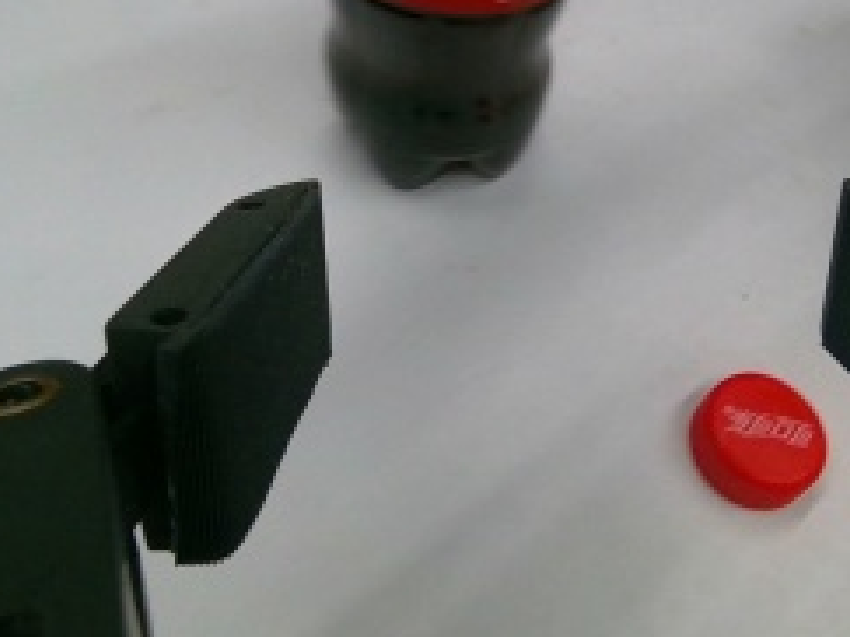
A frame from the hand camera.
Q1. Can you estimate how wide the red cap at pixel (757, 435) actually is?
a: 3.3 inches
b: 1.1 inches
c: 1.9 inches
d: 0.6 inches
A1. b

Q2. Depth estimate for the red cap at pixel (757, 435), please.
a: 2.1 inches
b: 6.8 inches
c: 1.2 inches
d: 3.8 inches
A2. b

